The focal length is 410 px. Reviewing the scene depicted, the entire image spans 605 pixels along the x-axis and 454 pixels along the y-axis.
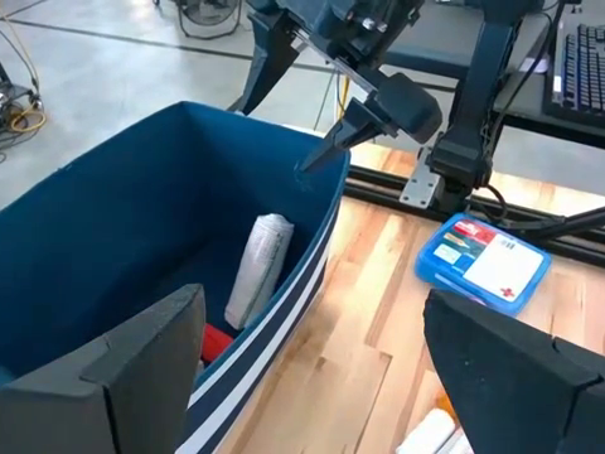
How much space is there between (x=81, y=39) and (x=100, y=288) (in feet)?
12.832

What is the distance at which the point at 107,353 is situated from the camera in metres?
0.065

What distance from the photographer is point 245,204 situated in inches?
24.35

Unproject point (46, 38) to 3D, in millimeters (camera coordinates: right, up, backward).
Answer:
(-2354, 1731, -3585)

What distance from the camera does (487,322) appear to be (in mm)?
83

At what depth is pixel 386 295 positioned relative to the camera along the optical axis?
0.642 metres

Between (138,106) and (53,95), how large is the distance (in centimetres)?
71.9

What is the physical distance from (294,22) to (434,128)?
14.2cm

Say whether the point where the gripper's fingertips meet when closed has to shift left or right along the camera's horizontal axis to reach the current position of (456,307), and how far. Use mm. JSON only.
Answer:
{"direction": "right", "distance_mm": 30}

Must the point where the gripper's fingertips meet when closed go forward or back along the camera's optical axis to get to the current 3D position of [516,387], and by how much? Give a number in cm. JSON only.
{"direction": "back", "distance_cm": 3.8}

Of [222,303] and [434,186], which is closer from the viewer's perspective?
[222,303]

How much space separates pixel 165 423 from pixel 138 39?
410.2 centimetres

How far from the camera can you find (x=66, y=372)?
59 mm

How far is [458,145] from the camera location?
646 mm

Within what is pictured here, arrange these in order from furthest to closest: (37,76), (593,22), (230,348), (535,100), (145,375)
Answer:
(37,76) → (593,22) → (535,100) → (230,348) → (145,375)

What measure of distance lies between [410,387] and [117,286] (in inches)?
16.52

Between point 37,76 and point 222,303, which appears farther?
point 37,76

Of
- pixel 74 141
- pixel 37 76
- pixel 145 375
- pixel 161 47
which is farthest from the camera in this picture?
pixel 161 47

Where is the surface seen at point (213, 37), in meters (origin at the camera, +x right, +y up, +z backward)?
(-0.774, 1.646, -3.498)

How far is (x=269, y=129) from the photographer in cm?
51.5

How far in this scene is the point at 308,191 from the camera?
539 mm

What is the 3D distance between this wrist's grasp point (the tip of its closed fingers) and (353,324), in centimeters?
51.7

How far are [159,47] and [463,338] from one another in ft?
12.697

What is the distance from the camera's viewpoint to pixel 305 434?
495 mm

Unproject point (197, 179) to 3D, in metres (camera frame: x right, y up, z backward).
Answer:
(-0.163, 0.073, -0.623)

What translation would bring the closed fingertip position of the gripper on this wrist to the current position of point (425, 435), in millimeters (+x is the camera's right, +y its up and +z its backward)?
(137, -218, -360)

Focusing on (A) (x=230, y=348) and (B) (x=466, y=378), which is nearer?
(B) (x=466, y=378)
